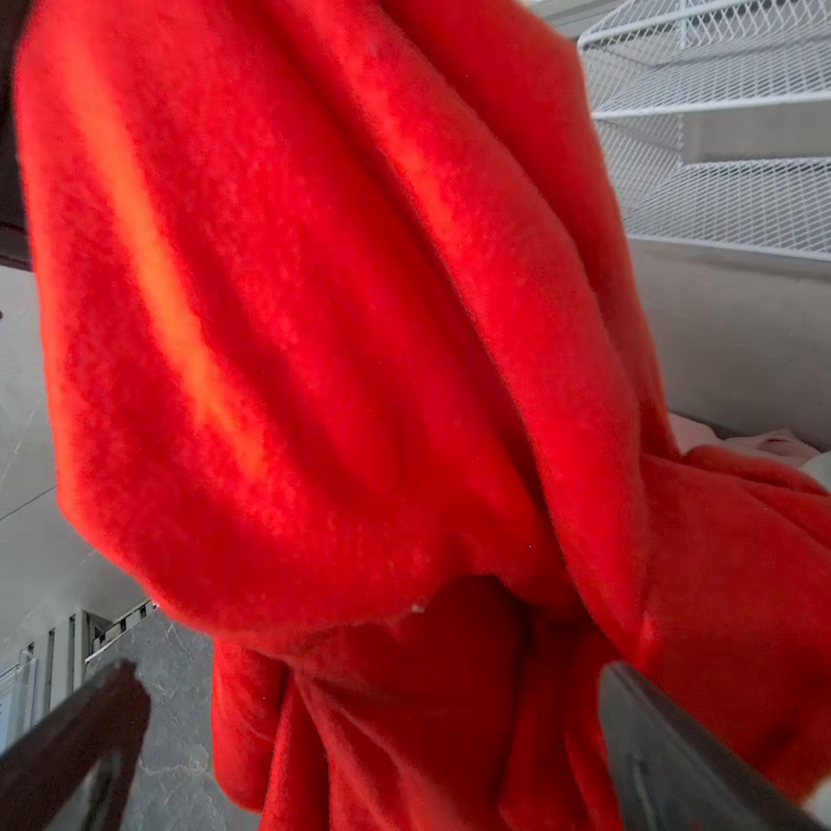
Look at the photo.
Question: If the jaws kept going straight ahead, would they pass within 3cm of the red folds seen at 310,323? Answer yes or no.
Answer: no

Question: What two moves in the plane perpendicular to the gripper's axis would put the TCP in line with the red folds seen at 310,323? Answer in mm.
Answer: 10mm left, 64mm up

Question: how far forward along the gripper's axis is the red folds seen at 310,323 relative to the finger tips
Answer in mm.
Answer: 19mm

